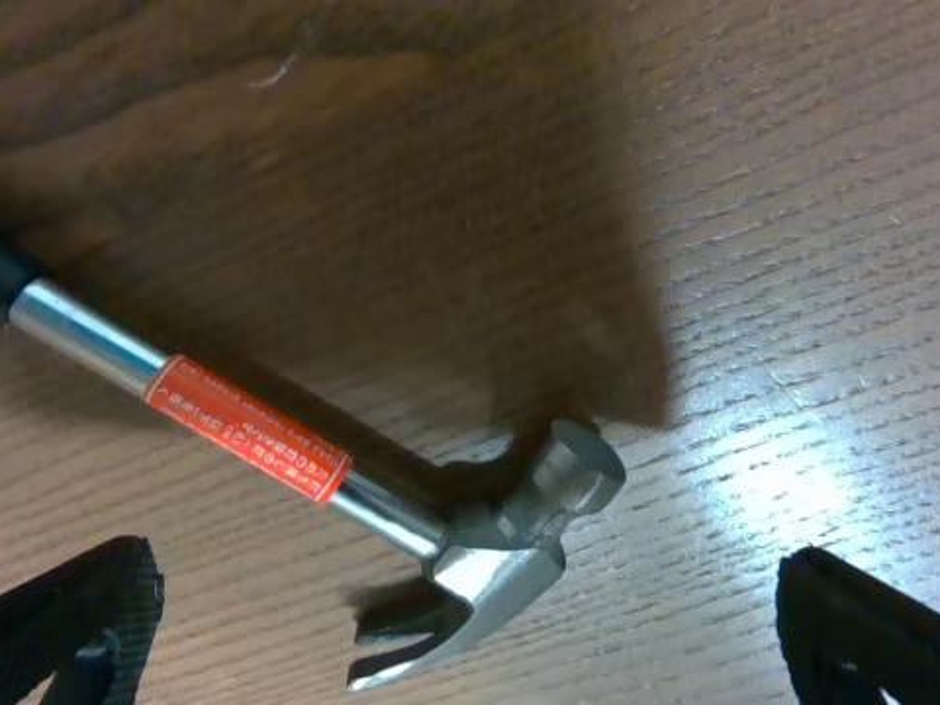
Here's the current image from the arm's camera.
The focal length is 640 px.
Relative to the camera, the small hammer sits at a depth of 4.3 inches.
